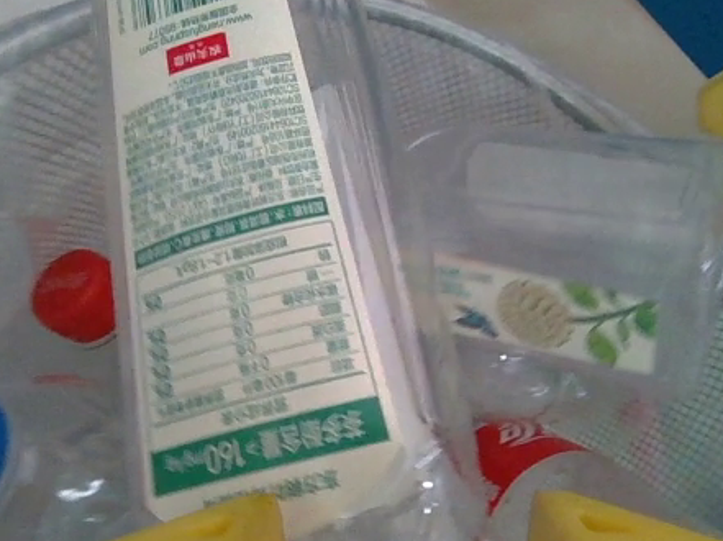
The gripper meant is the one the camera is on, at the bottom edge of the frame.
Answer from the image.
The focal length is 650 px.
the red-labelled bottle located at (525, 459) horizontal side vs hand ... right
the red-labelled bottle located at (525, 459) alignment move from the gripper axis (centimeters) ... 4.3 right / 8.0 down
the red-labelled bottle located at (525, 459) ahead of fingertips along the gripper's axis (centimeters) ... 10.8
